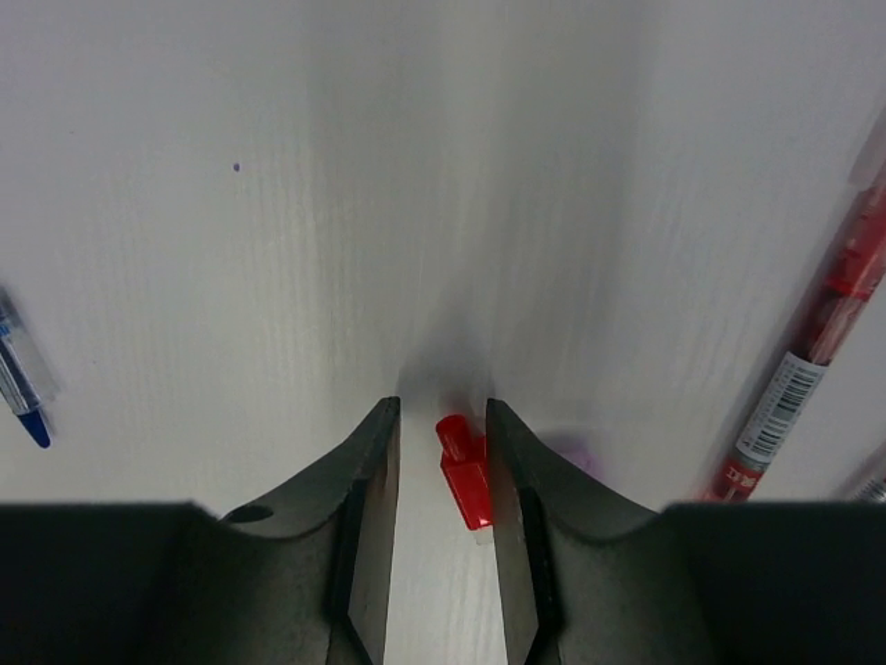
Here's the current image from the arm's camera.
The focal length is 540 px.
<question>Hooking the blue pen at <17, 374> and towing it rightward across the picture would take it which way, away from the centre or toward the centre?</question>
<answer>Toward the centre.</answer>
<question>From the camera's view, the blue pen at <17, 374> is on which side of the red pen at <820, 312>: right or left?</question>
<answer>Left.</answer>
<question>If only the right half of the picture were kept, would the red pen at <820, 312> be cropped out?</question>
<answer>No.</answer>
